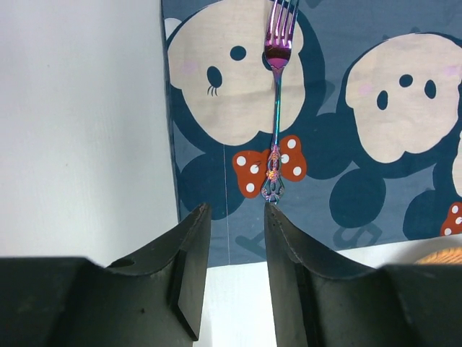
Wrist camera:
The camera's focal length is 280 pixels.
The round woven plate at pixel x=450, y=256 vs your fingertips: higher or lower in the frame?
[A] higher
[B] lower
B
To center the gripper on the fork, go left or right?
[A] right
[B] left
A
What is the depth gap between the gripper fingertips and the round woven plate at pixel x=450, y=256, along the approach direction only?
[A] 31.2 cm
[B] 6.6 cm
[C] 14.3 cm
B
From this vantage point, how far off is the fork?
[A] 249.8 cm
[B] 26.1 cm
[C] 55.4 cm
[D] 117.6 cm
B
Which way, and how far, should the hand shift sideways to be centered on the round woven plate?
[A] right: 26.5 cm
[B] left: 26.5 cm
A
